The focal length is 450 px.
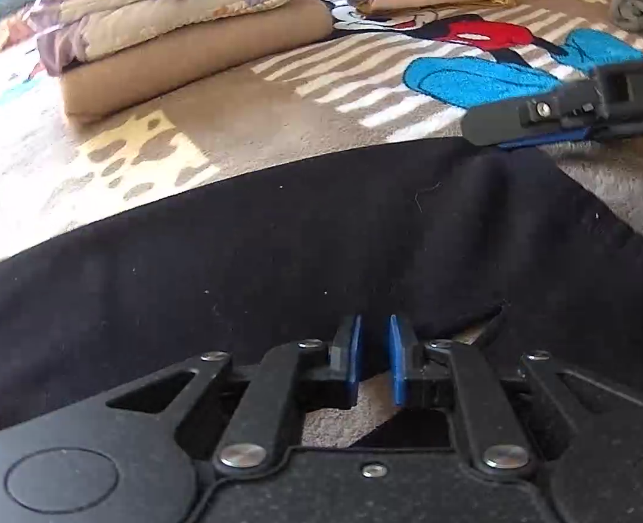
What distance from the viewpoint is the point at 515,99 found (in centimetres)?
15.8

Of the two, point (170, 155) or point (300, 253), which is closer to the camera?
point (300, 253)

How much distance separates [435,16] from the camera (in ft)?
1.222

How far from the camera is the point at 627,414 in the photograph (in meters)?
0.060

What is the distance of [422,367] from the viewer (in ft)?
0.337

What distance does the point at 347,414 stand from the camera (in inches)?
5.39

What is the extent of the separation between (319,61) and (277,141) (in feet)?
0.376

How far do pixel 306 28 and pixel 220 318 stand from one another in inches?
11.30

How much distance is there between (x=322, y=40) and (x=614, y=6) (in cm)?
30.1

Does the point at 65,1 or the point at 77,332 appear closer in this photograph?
the point at 77,332

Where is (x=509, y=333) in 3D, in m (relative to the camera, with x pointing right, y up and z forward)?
(0.062, -0.025, 0.138)

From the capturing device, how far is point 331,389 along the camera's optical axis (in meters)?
0.097

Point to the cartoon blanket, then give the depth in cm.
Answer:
(314, 95), 28.6 cm

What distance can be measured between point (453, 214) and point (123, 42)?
288mm

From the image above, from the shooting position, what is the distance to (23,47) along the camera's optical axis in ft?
2.302

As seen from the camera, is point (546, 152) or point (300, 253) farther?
point (546, 152)

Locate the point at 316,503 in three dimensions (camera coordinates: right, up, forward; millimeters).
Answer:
(-2, -33, 54)

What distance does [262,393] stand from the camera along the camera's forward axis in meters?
0.083
